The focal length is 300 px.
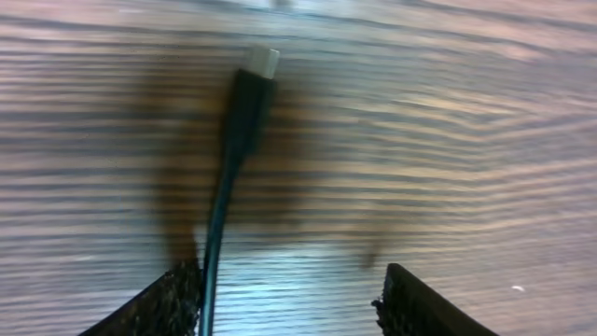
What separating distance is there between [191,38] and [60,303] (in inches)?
3.54

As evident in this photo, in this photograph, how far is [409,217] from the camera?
0.338ft

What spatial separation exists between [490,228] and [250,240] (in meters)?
0.086

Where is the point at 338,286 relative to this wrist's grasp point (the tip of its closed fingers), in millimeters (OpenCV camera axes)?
(15, 7, 12)

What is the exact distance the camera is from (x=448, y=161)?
0.100 metres

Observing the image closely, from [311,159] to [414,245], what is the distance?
5.0cm

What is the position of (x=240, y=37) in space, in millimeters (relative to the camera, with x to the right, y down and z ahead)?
(-15, -34, 81)

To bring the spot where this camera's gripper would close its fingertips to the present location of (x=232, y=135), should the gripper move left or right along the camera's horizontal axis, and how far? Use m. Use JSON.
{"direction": "left", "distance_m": 0.018}

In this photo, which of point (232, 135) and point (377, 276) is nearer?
point (232, 135)

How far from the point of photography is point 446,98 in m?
0.094

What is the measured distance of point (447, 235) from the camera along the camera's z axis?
10.7 centimetres

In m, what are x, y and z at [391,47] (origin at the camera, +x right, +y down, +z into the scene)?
(0.028, -0.035, 0.087)

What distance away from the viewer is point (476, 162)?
10.2 cm

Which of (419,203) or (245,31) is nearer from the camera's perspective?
(245,31)

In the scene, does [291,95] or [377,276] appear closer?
[291,95]

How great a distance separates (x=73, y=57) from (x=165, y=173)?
37mm

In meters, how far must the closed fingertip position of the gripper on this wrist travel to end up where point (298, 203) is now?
0.023

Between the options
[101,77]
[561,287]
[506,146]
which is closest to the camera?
[101,77]

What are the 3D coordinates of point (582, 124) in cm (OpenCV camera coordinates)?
(10.0, -1.5, 10.4)

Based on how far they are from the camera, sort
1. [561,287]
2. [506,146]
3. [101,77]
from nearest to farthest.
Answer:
[101,77] < [506,146] < [561,287]

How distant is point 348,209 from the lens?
0.099 meters

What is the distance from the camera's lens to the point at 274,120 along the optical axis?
88 mm

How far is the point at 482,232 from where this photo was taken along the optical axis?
0.110 m

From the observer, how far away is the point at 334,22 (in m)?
0.083

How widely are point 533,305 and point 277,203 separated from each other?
0.116 m

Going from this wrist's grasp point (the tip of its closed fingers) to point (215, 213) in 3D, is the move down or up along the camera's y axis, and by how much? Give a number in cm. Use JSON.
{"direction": "up", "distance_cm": 2.1}
